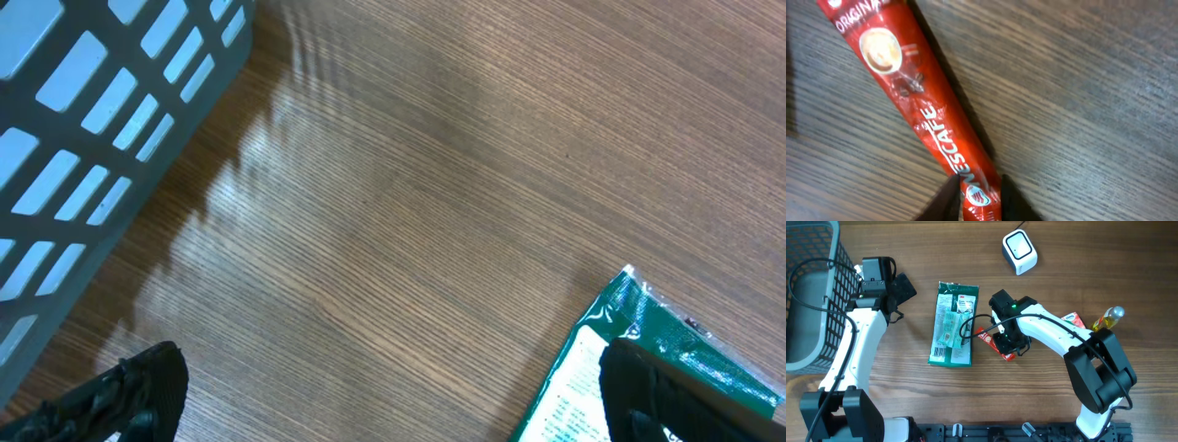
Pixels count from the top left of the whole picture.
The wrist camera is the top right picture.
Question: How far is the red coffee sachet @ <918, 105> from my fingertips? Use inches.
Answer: 1.8 inches

